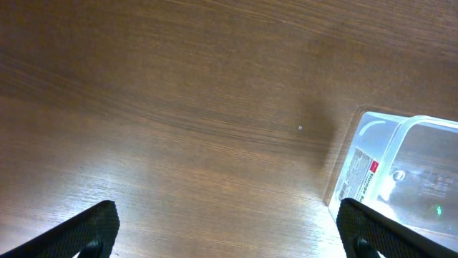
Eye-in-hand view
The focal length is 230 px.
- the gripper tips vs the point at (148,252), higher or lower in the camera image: higher
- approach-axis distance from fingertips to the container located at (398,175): 21 cm
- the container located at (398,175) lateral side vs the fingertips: right
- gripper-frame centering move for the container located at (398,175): 25 cm right, 14 cm down
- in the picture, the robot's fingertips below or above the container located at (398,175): below
